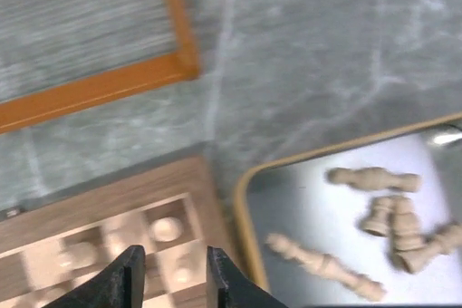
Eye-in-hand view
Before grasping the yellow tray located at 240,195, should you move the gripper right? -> Yes.
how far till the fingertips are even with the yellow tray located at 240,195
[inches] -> The yellow tray located at 240,195 lies ahead of the gripper tips, along the gripper axis, by 3 inches.
